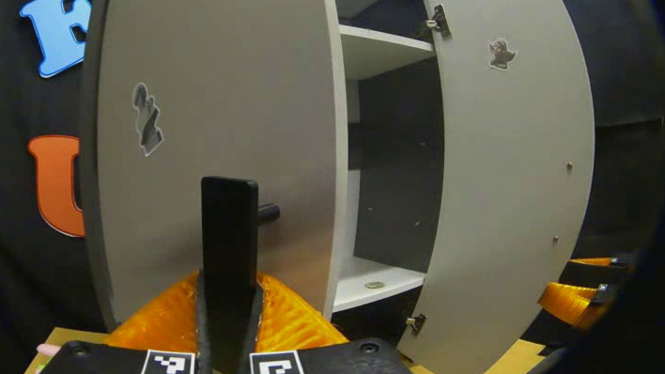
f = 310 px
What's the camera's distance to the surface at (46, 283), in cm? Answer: 50.5 centimetres.
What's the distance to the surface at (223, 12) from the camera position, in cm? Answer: It's about 14.2 centimetres away.
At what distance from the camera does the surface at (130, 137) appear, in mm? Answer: Somewhere near 196 millimetres.
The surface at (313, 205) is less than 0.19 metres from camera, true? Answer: Yes
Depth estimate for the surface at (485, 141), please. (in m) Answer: Close to 0.400 metres.
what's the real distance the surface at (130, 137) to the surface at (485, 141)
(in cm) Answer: My estimate is 44.1 centimetres.
